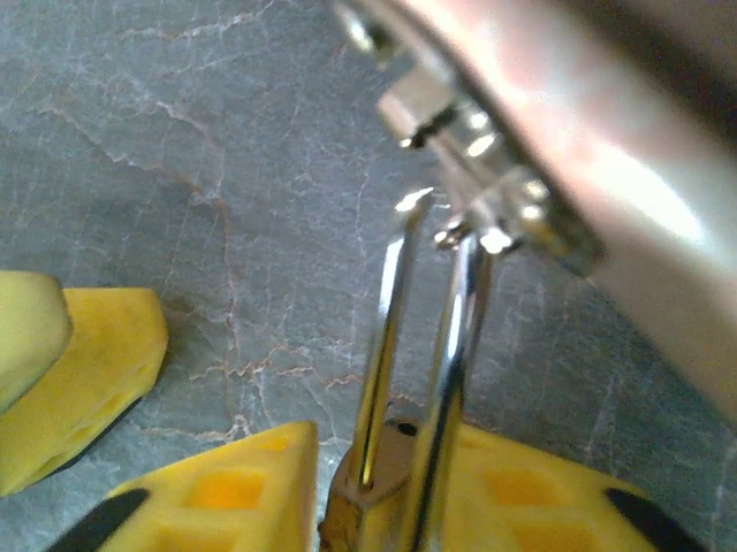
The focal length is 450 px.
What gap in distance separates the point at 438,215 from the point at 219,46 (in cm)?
8.8

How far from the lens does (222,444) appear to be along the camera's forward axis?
12.5 centimetres

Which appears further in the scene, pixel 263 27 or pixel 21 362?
pixel 263 27

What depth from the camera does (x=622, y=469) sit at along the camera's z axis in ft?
0.28

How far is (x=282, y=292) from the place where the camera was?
12.0 cm

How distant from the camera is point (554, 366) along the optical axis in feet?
0.30

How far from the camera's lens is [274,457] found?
7.4 centimetres

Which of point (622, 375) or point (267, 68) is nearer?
point (622, 375)

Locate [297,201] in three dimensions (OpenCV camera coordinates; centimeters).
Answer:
(-2.0, -1.9, 12.0)

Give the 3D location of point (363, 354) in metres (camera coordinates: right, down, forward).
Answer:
(-0.002, 0.020, 0.110)

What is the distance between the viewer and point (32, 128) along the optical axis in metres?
0.17

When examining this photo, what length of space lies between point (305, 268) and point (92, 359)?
5.7 centimetres

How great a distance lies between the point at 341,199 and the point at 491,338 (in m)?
0.05

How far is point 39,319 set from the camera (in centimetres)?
7.8

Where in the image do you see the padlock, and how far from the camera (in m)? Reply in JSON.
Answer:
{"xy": [374, 489], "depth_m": 0.082}

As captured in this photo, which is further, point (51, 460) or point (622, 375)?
point (51, 460)

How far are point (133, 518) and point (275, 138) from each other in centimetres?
9.6

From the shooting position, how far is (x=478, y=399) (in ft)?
0.32
